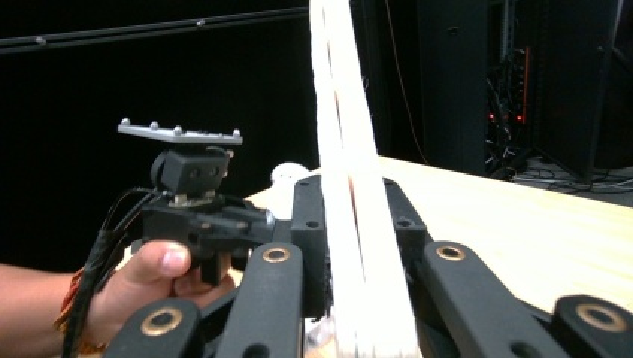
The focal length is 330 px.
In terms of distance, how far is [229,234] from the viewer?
0.198 m

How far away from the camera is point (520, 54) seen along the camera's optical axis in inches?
65.37

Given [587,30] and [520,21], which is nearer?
[587,30]

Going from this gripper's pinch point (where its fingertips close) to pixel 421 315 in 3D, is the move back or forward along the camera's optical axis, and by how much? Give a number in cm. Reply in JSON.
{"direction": "back", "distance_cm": 4.2}

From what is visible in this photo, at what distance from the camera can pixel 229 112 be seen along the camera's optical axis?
1.243 metres

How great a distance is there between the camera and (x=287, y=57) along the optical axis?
4.431 feet

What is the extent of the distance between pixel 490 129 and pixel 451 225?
145.9cm

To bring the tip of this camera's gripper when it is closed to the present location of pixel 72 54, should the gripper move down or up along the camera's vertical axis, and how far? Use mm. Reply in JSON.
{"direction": "up", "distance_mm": 372}

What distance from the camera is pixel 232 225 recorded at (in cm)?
20.1

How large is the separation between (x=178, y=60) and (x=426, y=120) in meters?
1.160

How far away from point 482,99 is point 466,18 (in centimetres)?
34.9

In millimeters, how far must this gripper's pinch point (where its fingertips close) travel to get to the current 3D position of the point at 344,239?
46

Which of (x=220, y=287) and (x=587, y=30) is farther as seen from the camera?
(x=587, y=30)

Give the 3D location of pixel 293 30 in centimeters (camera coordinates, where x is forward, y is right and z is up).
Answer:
(135.2, -9.4, 62.0)

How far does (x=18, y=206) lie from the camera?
3.058 feet

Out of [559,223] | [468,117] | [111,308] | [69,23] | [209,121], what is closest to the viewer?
[111,308]

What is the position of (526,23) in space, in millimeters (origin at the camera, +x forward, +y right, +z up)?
(1618, 1057, 784)

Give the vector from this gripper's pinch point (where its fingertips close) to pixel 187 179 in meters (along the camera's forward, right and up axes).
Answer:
(0.115, -0.099, 0.006)

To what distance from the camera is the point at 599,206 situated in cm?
40.9

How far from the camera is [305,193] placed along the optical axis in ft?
0.317

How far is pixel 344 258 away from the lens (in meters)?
0.064

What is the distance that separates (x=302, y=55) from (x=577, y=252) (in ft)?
4.121

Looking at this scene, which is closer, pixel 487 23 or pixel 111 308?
pixel 111 308

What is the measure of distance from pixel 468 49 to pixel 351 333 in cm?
160.9

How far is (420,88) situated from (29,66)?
4.889 ft

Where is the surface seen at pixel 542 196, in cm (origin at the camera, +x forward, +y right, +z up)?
(45.3, 31.9, -2.4)

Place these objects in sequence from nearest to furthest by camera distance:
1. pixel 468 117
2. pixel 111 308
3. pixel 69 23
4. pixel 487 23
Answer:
pixel 111 308 → pixel 69 23 → pixel 487 23 → pixel 468 117
